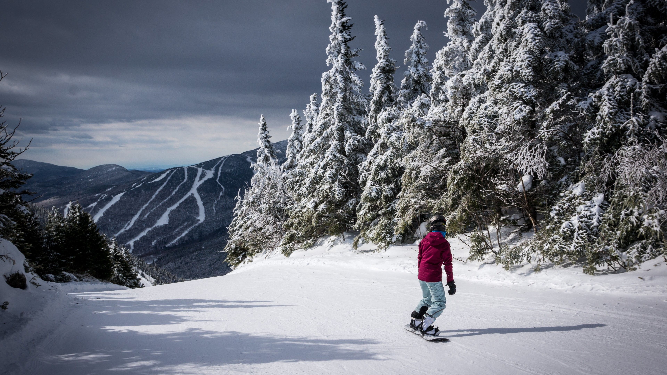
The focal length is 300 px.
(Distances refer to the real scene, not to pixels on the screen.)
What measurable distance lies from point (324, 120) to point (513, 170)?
12.7 m

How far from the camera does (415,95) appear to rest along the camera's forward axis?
19.0 meters

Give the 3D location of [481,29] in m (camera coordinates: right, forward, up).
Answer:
(6.77, 13.89, 7.26)

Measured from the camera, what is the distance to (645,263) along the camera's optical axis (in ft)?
24.8

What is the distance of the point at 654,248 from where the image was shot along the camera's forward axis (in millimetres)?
7551

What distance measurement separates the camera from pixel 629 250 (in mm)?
7707

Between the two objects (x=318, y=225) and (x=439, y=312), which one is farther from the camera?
(x=318, y=225)

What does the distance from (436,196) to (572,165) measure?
5.08 meters

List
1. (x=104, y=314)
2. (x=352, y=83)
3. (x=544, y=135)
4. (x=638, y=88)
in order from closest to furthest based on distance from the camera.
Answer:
1. (x=104, y=314)
2. (x=638, y=88)
3. (x=544, y=135)
4. (x=352, y=83)

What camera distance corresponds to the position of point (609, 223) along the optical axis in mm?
8023

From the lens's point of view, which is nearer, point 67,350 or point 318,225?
point 67,350

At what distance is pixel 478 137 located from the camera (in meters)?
11.1

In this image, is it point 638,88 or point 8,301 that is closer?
point 8,301

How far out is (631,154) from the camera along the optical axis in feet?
25.4

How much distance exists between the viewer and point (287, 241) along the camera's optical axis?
22.1 metres

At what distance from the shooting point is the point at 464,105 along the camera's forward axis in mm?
13820

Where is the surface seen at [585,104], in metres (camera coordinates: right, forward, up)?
(7.39, 8.90, 2.42)

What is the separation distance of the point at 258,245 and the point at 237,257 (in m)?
5.08

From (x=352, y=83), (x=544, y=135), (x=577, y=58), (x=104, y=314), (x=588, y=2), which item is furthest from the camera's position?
(x=352, y=83)

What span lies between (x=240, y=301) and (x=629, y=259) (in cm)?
995

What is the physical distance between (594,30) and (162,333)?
15731 millimetres

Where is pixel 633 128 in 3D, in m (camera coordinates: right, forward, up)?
(7.91, 7.98, 1.55)

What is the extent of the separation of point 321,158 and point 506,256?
13.7 meters
